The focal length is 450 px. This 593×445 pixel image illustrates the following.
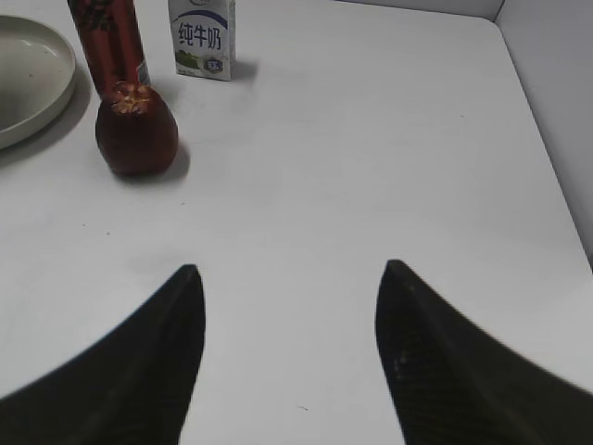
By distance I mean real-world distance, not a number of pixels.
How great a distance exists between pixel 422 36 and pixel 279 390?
18.85 inches

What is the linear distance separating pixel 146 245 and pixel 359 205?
19.0 cm

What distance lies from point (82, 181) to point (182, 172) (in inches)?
3.62

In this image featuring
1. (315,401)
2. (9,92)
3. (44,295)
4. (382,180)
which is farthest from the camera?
(9,92)

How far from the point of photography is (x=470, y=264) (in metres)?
0.377

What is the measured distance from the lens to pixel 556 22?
0.480m

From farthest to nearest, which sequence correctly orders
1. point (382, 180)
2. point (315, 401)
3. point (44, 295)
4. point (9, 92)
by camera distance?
point (9, 92) → point (382, 180) → point (44, 295) → point (315, 401)

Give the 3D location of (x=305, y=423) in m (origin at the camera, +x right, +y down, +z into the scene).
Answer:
(0.005, 0.146, 0.308)

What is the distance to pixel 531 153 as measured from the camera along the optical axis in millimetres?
461

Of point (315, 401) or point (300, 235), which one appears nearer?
point (315, 401)

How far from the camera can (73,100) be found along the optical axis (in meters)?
0.495

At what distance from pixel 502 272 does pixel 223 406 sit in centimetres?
24.1

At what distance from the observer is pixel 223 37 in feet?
1.593

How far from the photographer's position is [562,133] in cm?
45.5

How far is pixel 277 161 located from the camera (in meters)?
0.448

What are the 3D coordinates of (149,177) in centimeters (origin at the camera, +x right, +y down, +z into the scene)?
(-14.1, -2.7, 43.2)

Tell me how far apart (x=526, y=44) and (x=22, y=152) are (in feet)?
1.861

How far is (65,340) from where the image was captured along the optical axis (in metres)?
0.341

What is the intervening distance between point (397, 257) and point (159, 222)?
0.209 meters

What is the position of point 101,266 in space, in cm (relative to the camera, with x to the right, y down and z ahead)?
(-16.2, 5.0, 37.6)

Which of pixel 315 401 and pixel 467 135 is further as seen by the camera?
pixel 467 135

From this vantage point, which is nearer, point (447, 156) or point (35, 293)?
point (35, 293)

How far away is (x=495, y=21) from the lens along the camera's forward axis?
2.095ft
